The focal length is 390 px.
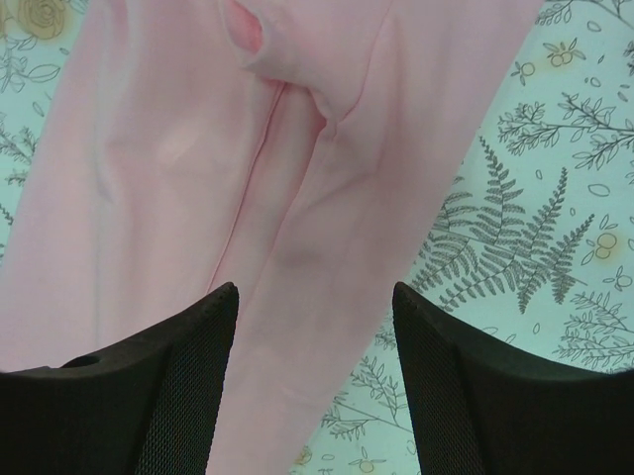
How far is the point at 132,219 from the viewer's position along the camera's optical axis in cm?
22.3

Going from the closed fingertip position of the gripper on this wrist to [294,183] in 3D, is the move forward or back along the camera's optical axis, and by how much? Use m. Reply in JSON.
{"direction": "forward", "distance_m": 0.060}

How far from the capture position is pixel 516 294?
0.683ft

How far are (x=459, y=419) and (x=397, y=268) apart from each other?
0.453 feet

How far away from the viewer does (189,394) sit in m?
0.094

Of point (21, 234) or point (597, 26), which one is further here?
point (21, 234)

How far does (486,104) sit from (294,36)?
97mm

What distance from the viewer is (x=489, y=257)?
20.5cm

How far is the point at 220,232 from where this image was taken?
223mm

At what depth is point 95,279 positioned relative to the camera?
0.802 feet

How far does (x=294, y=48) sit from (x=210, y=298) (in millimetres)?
122

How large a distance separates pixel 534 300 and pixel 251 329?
0.161 meters

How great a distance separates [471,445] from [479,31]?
17.8cm

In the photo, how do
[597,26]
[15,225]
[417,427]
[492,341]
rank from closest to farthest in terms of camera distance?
[492,341], [417,427], [597,26], [15,225]

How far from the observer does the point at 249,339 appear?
0.239 m

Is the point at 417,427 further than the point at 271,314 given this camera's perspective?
No

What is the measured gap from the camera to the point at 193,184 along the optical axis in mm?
217

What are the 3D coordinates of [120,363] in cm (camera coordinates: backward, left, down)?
(-7.2, 3.7, 2.3)

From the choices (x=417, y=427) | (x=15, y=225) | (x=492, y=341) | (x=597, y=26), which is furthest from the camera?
(x=15, y=225)

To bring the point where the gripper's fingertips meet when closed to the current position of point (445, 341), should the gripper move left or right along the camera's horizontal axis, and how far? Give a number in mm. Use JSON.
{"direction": "right", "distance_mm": 30}

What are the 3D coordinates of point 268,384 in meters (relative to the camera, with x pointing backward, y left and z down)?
(-0.246, 0.031, 0.090)

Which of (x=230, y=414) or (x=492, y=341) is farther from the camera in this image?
(x=230, y=414)

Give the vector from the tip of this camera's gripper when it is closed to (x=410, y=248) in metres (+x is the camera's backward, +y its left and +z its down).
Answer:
(-0.061, -0.052, -0.015)

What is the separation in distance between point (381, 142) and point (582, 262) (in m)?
0.121

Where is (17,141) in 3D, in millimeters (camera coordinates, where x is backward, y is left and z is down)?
(-227, 177, -60)

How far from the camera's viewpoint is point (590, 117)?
0.181 m

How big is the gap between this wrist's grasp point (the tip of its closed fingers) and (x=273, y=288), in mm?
82
